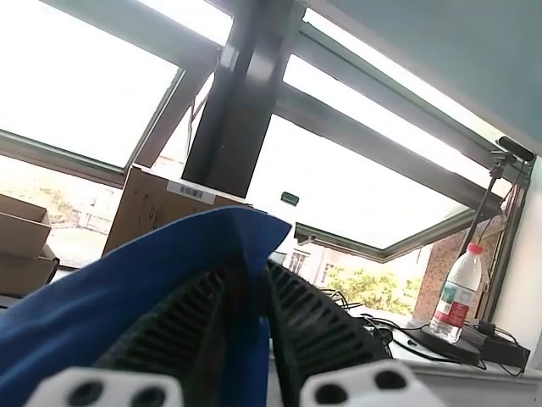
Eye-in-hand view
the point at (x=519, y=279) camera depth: 114.2 cm.
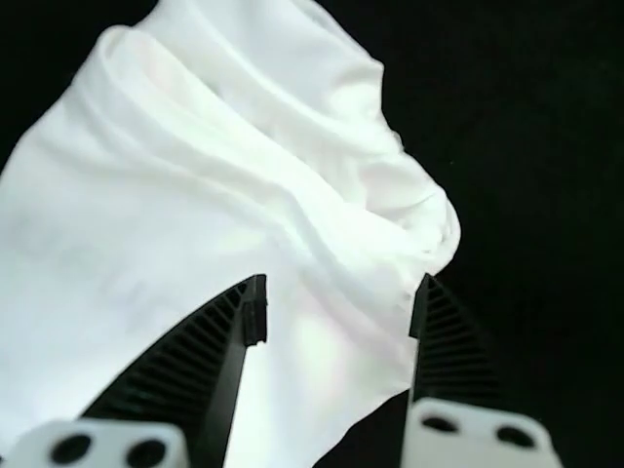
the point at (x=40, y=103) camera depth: 13.5 cm.
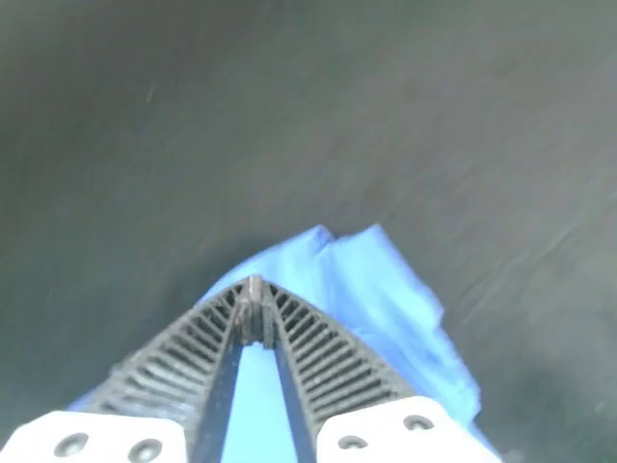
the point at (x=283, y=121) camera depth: 23.9 cm.
